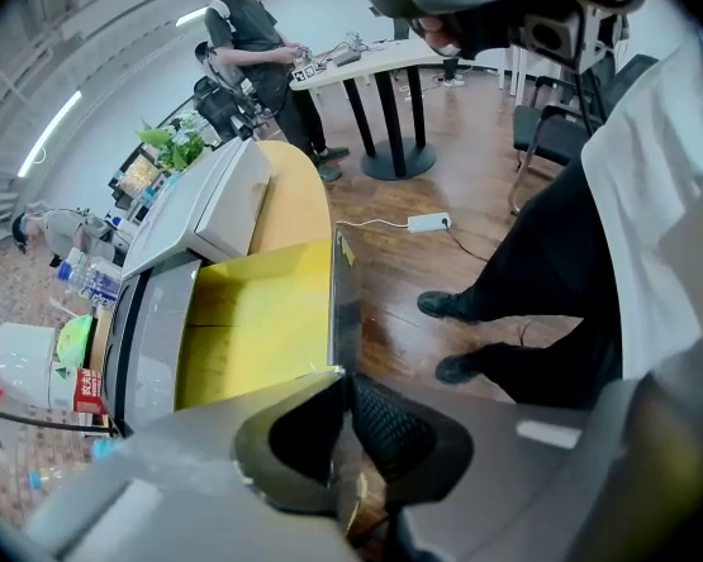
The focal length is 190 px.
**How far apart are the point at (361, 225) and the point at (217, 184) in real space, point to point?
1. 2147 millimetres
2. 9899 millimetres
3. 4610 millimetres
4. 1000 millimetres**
4

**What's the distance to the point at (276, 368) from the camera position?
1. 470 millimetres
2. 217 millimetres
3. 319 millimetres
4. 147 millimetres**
4

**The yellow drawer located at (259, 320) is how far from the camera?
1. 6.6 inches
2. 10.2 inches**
1

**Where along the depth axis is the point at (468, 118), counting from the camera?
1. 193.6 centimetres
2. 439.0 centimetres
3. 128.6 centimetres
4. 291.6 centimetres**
3

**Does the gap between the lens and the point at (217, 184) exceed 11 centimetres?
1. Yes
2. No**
1

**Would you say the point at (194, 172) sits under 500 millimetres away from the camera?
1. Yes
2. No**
1

